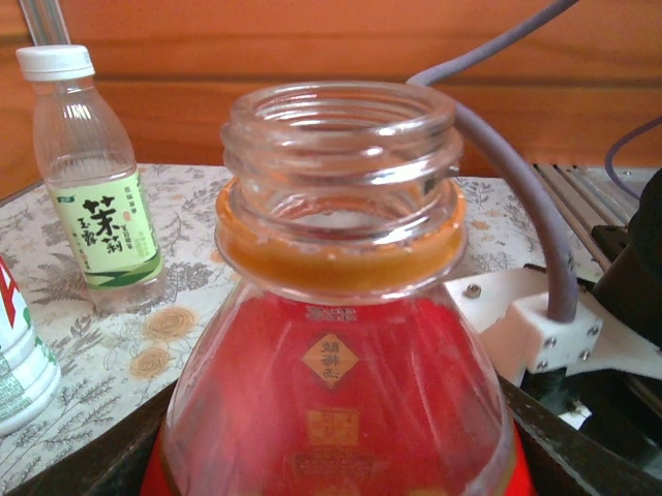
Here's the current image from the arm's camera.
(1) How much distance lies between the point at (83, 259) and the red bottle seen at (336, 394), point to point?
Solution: Around 303 mm
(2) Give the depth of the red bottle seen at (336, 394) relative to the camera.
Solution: Around 70 mm
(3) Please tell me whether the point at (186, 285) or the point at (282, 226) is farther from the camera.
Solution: The point at (186, 285)
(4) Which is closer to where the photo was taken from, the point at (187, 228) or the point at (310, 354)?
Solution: The point at (310, 354)
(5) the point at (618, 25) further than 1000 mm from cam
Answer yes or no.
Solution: No
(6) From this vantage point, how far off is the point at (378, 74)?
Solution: Around 578 mm
